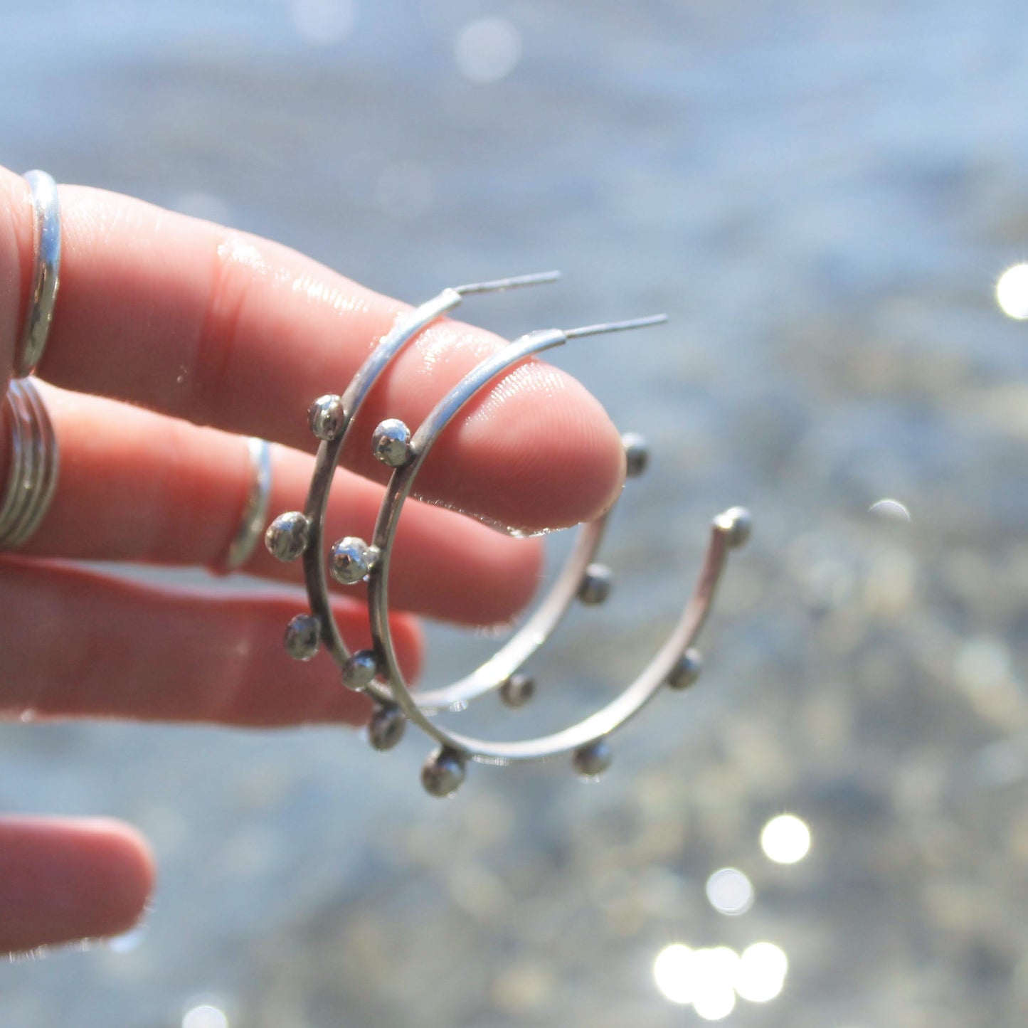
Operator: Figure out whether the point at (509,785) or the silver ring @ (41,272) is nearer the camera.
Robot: The silver ring @ (41,272) is in front.
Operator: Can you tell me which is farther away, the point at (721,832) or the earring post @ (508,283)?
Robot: The point at (721,832) is more distant.
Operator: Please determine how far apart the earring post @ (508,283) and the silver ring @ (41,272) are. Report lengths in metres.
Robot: About 0.043 metres.
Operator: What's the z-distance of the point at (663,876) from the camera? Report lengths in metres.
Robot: Maybe 0.209 metres.
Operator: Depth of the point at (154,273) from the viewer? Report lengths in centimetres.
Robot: The camera is 16.7 centimetres from the point at (154,273).
